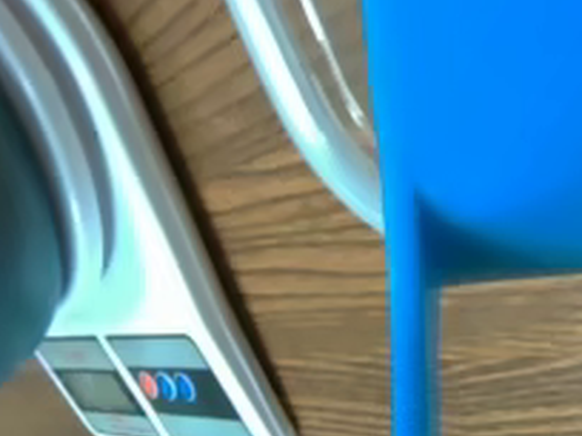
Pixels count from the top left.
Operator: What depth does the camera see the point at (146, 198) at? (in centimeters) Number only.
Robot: 32.4
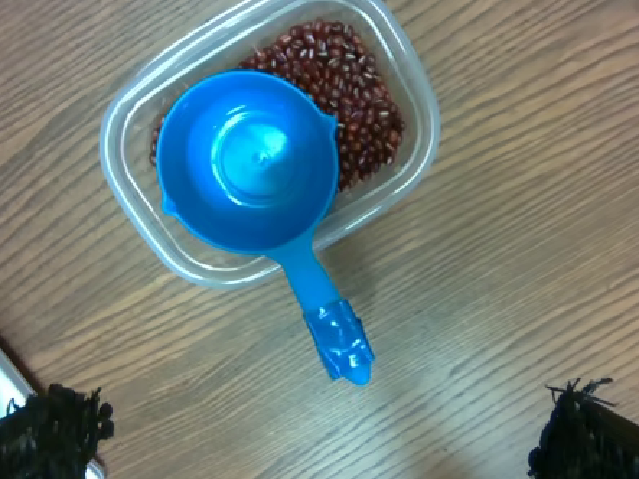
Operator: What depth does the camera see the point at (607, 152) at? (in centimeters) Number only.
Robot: 30.9
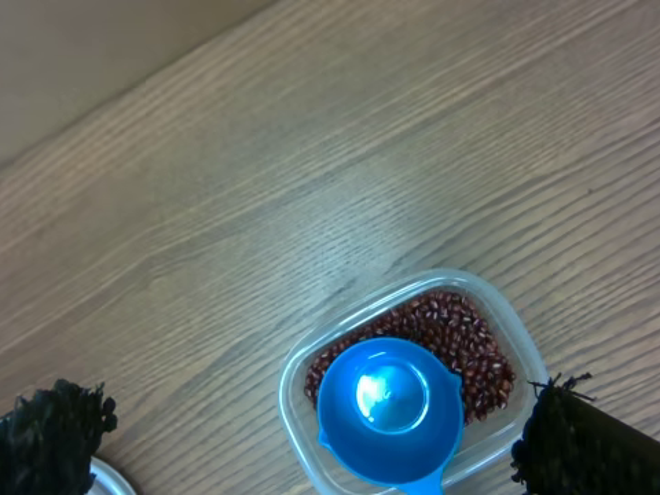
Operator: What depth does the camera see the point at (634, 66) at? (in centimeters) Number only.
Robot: 35.7
